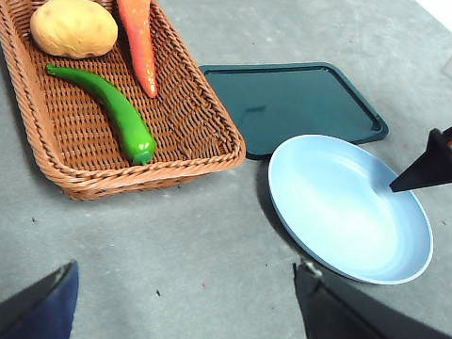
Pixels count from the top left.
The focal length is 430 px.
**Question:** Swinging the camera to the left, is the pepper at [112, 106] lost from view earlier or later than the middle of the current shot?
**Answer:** later

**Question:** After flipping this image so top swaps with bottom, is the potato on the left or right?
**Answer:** left

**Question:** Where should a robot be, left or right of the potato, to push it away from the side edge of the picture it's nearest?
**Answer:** left

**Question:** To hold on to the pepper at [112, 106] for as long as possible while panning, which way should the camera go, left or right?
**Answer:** left

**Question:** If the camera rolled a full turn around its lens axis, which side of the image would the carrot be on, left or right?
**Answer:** left

